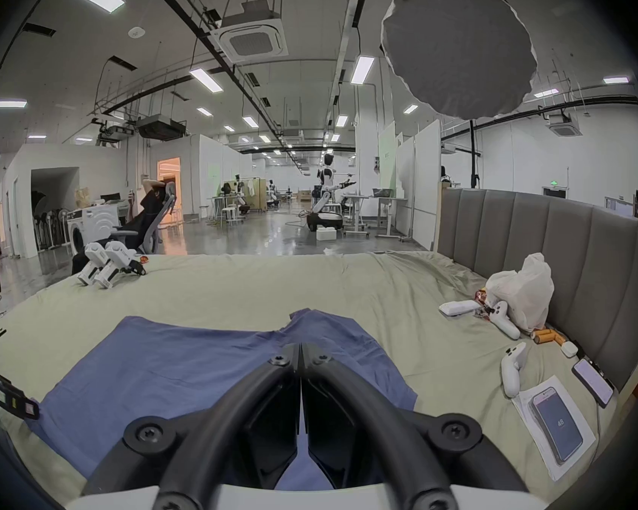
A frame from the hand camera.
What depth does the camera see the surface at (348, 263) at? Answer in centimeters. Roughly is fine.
91
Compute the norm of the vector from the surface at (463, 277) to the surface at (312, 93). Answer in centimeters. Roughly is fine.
752
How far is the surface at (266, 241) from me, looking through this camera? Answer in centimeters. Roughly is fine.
356
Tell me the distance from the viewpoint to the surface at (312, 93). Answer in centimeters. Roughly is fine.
584
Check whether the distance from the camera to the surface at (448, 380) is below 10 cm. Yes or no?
no
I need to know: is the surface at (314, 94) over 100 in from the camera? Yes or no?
yes
